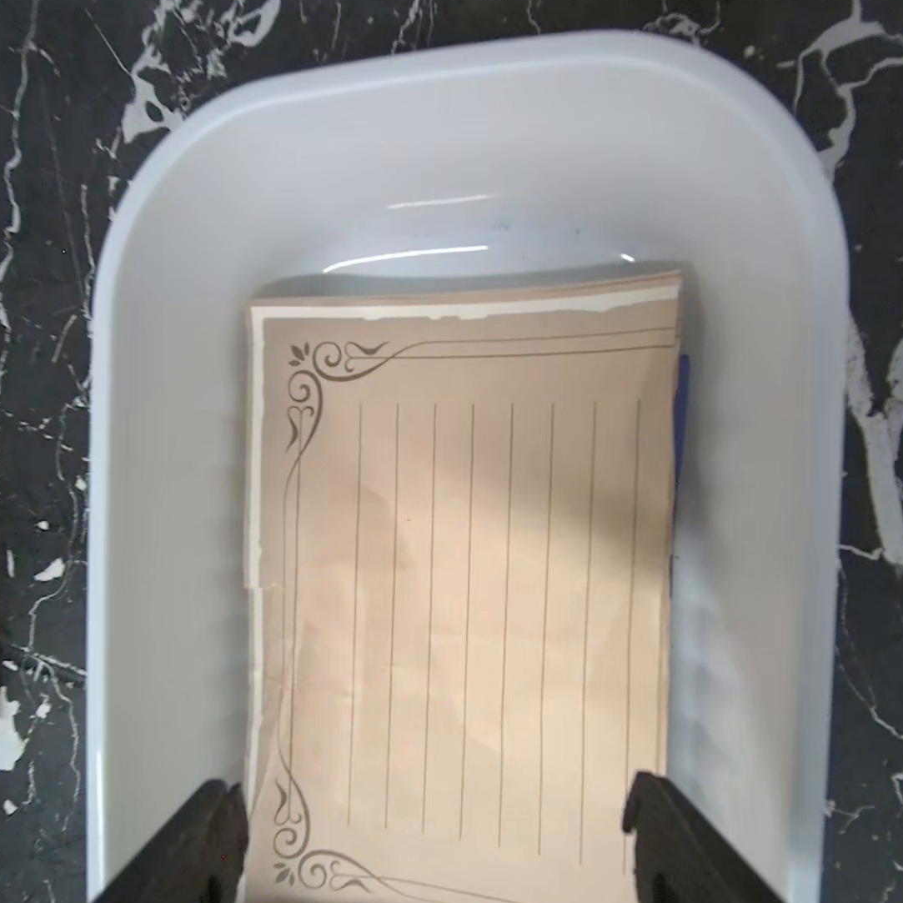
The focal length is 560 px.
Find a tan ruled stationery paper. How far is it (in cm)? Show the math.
Pixel: (464, 423)
Opposite edges: (253, 617), (667, 625)
Span in the image = sqrt((667 - 253)^2 + (625 - 617)^2) = 414 px
Real span: about 12.1 cm
Depth = focal length * real span / span in the image = 560 * 12.1 / 414 = 16.4 cm
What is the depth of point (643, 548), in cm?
15.8
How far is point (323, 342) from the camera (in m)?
0.173
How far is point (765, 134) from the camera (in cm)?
11.3
